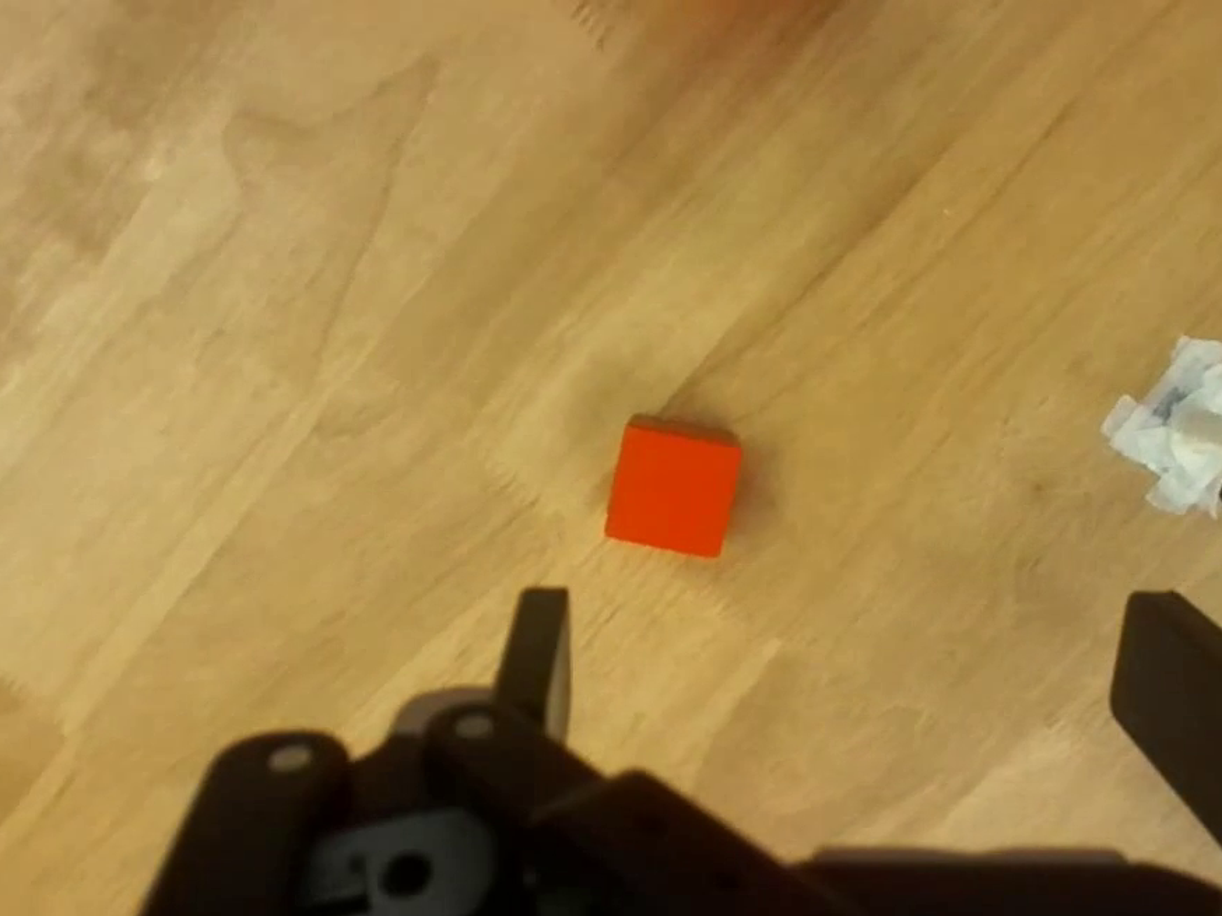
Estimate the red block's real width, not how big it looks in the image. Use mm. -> 34 millimeters
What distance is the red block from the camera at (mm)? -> 279 millimeters
